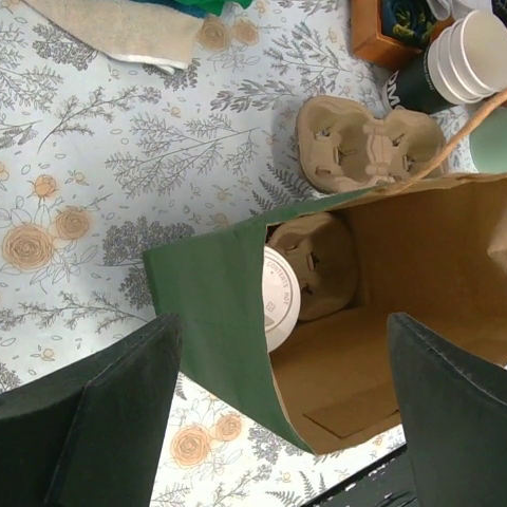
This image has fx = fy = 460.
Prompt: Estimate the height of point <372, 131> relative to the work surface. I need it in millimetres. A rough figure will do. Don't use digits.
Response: Forty-two millimetres.

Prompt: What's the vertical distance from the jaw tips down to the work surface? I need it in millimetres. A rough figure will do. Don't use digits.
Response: Three hundred sixteen millimetres.

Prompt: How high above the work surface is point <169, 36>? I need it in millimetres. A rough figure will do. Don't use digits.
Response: Thirty millimetres.

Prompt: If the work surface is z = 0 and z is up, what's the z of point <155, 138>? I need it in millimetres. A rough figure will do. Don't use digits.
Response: Zero millimetres.

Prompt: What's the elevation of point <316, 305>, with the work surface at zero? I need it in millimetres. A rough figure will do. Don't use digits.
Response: Thirty-two millimetres.

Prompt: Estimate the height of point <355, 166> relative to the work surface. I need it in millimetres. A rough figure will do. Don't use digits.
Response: Twenty-nine millimetres.

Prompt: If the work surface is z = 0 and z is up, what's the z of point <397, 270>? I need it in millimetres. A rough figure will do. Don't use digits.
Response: One hundred eleven millimetres.

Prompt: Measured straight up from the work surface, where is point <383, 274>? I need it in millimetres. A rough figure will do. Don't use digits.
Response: Eighty-seven millimetres.

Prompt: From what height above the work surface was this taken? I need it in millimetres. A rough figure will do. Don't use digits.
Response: Four hundred forty-nine millimetres.

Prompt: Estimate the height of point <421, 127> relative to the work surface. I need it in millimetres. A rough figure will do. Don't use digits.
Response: Forty-four millimetres.

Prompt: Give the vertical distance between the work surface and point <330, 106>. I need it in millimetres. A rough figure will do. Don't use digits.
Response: Forty-nine millimetres.

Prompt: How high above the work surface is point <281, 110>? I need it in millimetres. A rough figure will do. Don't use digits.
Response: Zero millimetres.

